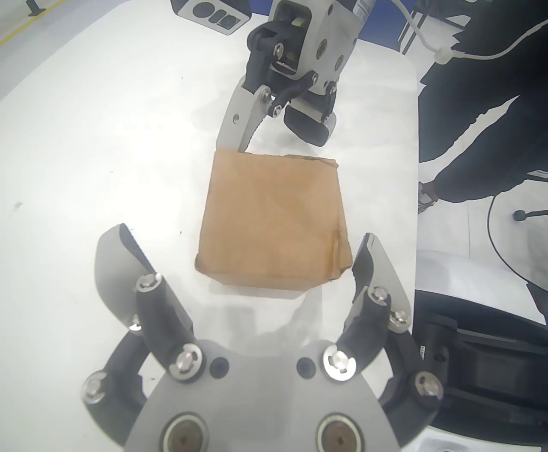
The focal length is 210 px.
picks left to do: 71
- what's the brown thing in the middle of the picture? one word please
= box
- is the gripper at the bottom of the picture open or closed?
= the gripper is open, with its two fingers spread apart.
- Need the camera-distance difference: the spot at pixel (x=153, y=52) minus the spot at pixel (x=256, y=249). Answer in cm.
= 19.3
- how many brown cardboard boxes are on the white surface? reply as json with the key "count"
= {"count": 1}
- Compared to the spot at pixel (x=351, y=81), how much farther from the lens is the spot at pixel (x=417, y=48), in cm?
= 135.6
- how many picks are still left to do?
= there are 71 picks left to do.
